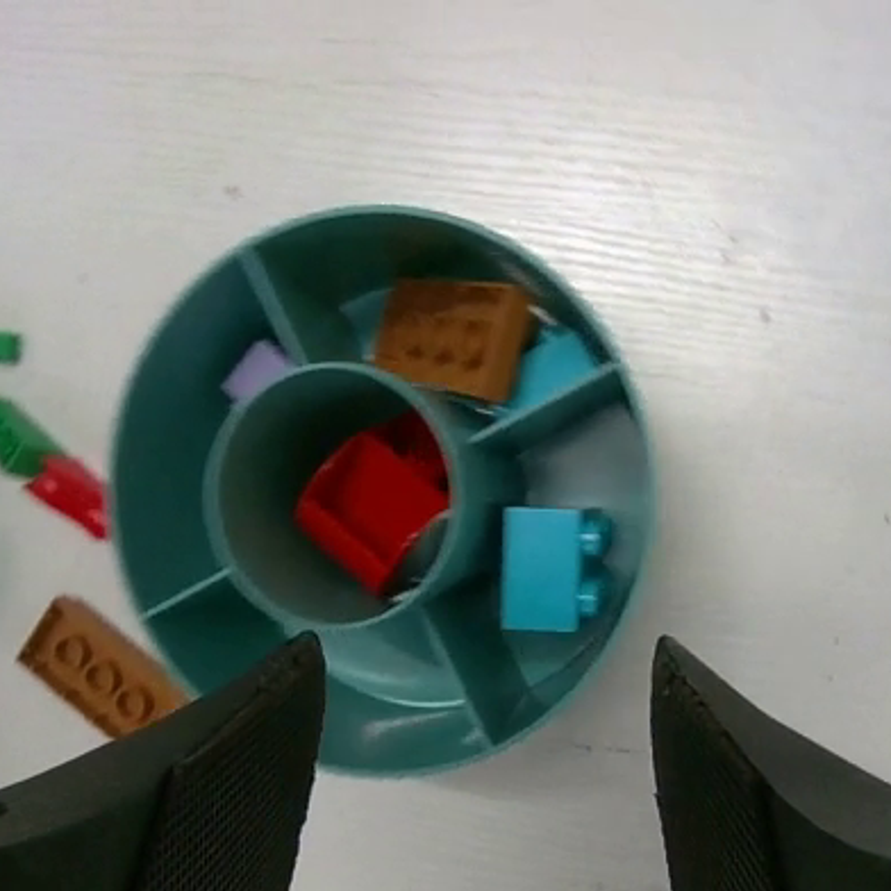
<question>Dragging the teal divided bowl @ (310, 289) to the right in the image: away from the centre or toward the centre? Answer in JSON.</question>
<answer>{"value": "toward the centre"}</answer>
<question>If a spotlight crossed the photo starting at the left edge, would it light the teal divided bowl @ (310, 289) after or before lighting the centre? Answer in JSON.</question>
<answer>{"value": "before"}</answer>
